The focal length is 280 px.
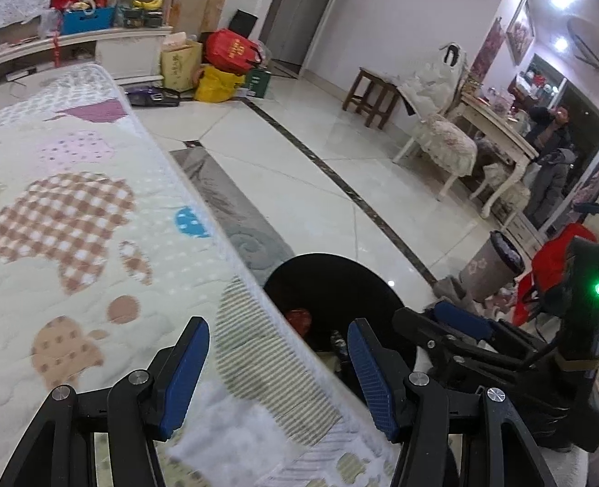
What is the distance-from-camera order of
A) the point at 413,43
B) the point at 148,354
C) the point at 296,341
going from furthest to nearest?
the point at 413,43 > the point at 296,341 > the point at 148,354

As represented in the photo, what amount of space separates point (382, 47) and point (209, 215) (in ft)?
9.537

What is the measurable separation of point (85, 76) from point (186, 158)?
77.1 cm

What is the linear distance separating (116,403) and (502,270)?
1367 mm

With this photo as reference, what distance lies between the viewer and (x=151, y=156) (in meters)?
0.251

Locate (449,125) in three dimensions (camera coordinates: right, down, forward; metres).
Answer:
(1.047, -0.822, 1.627)

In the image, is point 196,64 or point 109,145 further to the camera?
point 196,64

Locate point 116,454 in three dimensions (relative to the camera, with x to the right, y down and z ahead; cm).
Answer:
(-4.1, 4.8, 4.0)

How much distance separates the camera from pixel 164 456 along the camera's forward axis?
0.323ft

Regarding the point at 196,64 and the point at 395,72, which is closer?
the point at 196,64

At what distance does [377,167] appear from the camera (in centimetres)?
176.5

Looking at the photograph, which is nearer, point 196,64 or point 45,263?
point 45,263

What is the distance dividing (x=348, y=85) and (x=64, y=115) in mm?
2962

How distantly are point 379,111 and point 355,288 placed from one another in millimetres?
2481

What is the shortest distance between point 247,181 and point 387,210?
0.725m

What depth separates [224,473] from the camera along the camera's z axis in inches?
4.10

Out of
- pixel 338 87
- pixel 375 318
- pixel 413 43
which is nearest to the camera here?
pixel 375 318

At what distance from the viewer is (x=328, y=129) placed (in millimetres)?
1929

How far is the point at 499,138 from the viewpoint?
1813 millimetres

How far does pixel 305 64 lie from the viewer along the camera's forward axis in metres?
2.932

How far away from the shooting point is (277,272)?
31.9 centimetres

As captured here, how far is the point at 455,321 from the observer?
214mm

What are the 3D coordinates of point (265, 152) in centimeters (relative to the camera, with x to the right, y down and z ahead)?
(-16.3, -45.9, 135.8)
